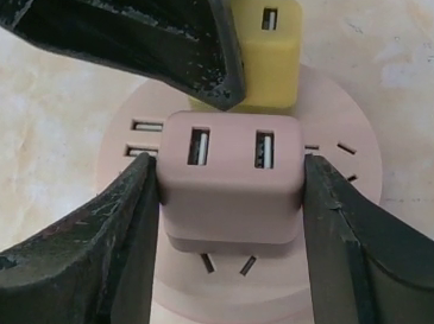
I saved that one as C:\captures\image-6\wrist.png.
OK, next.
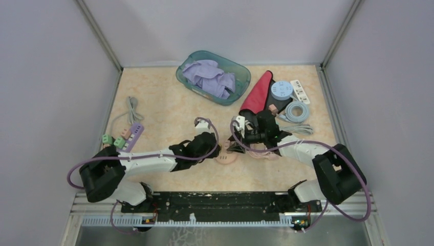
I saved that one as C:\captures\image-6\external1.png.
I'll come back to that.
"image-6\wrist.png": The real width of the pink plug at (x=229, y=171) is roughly 3.8 cm.
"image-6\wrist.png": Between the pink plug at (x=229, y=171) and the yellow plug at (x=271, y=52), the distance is 5.0 cm.
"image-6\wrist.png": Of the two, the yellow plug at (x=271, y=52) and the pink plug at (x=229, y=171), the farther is the yellow plug.
